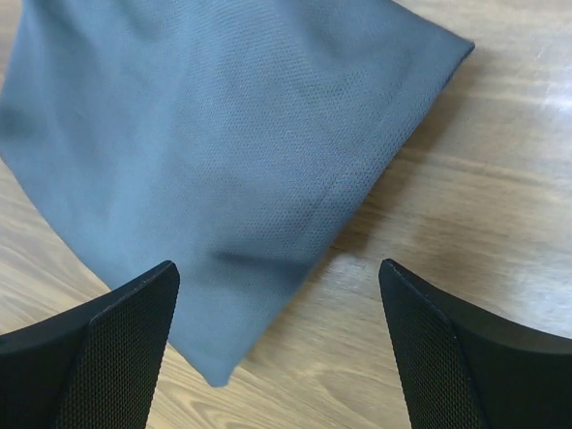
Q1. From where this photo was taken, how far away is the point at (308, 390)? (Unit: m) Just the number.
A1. 0.211

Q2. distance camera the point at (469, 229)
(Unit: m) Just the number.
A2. 0.154

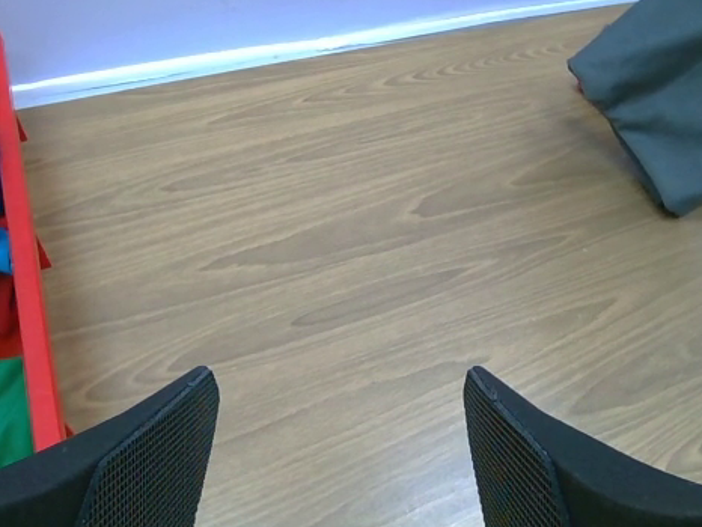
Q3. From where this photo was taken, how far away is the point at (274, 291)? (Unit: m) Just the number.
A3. 0.466

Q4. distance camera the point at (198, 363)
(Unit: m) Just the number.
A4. 0.423

